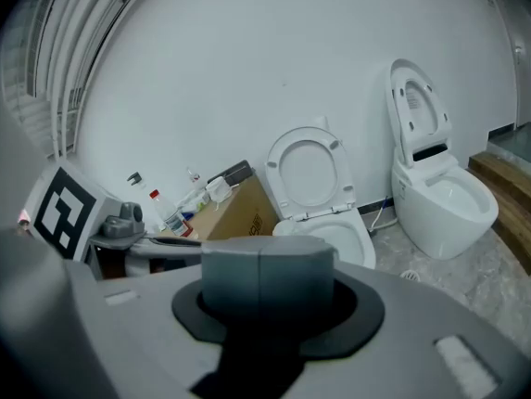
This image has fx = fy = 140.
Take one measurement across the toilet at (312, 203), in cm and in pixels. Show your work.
Actual span ≈ 34.8 cm
Endpoints: (282, 213), (354, 192)
Apparent span = sqrt((354 - 282)^2 + (213 - 192)^2) = 75 px
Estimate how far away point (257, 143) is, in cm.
82.7
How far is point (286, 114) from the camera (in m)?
0.734
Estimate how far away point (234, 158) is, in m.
0.888
